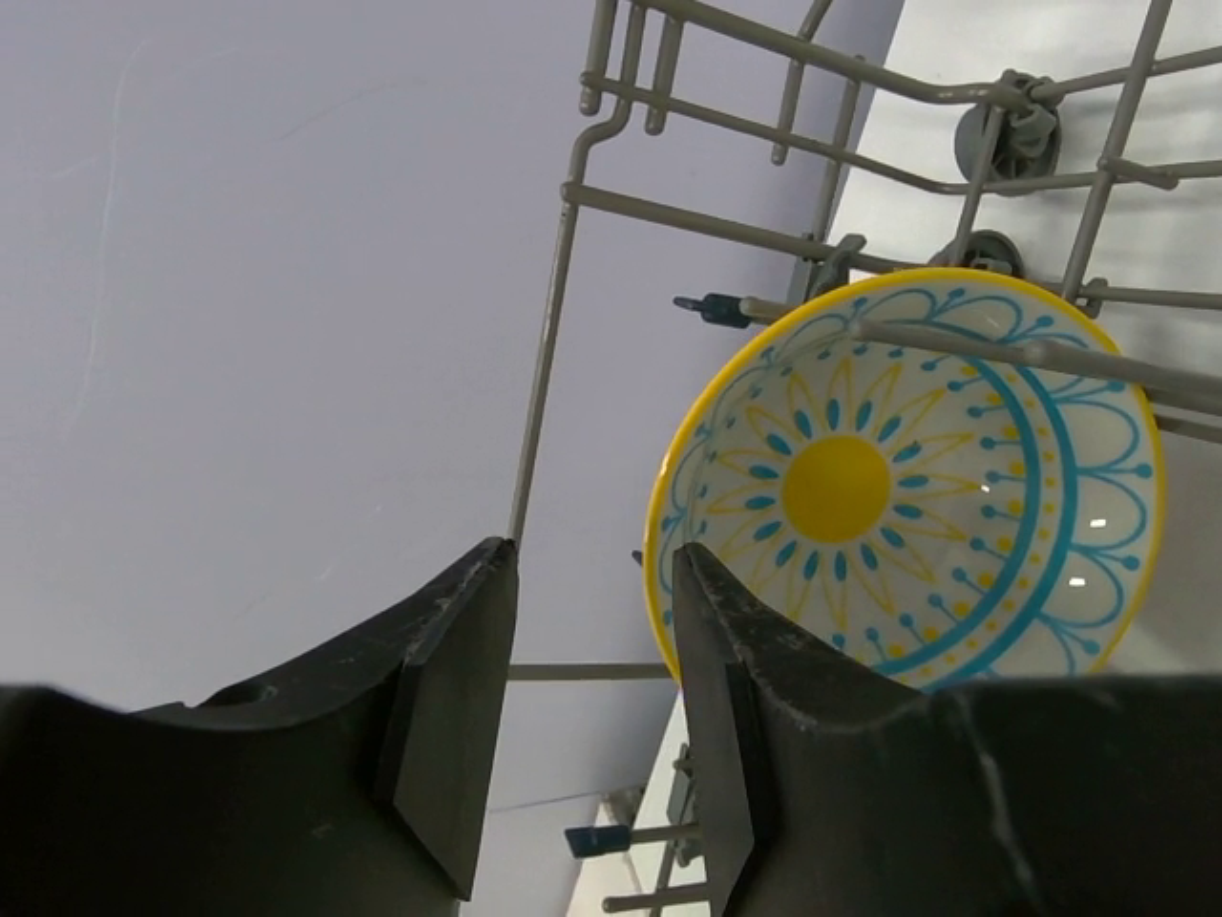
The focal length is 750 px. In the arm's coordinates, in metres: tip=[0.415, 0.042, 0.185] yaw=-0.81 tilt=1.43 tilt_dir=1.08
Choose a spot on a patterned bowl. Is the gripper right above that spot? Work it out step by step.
Patterned bowl: at (948, 514)
Going straight down, the gripper lands at: (1023, 587)
Offset right in the image ≈ -0.010 m
Offset up in the image ≈ 0.022 m
Image right, in the arm's axes = (cos(yaw), sin(yaw)) = (cos(-0.81), sin(-0.81)) = (0.689, -0.724)
Image up, in the arm's axes = (-sin(yaw), cos(yaw)) = (0.724, 0.689)
Move = offset right * image right + offset up * image up = -0.010 * (0.689, -0.724) + 0.022 * (0.724, 0.689) = (0.009, 0.022) m
New position = tip + move = (0.415, 0.042) + (0.009, 0.022) = (0.424, 0.064) m
Distance to move = sqrt(0.009^2 + 0.022^2) = 0.024 m
Lined up (within 0.02 m)? 0.024 >= 0.02, so no
